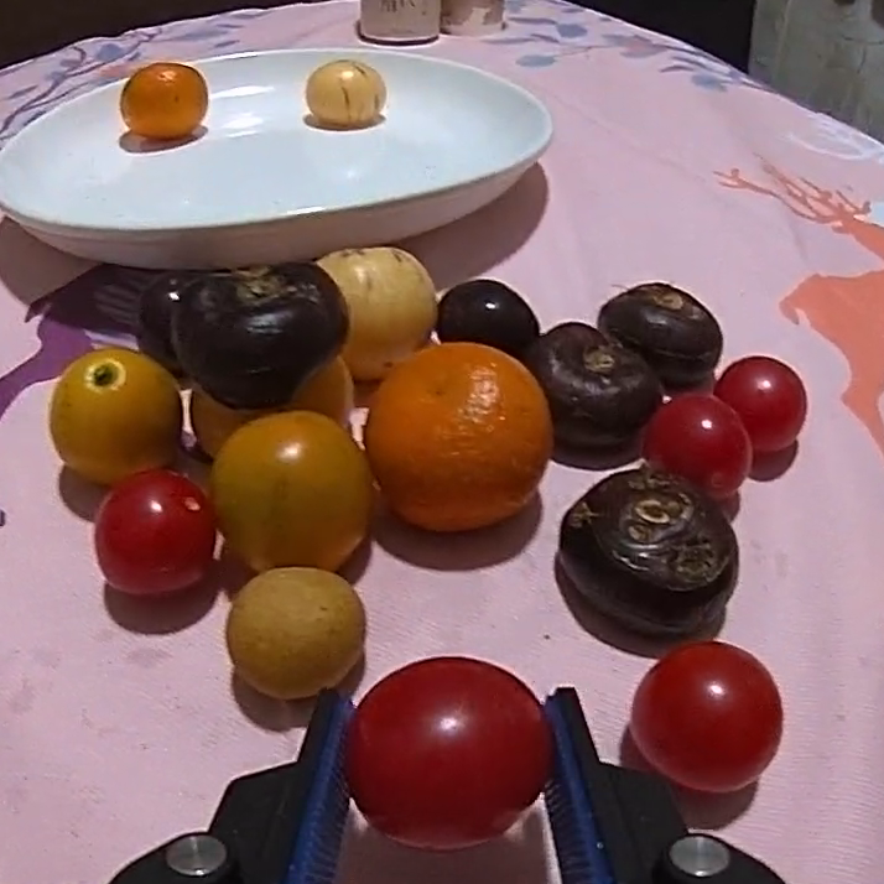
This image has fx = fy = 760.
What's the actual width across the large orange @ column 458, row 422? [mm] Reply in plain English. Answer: Roughly 43 mm.
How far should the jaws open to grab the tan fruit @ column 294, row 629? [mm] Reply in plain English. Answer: Around 28 mm across.
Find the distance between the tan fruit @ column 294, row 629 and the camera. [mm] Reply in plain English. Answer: It's about 145 mm away.
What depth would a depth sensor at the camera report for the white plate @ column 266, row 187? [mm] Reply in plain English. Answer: The depth is 309 mm.
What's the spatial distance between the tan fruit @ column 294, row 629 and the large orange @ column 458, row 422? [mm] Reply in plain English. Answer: About 58 mm, straight-line.
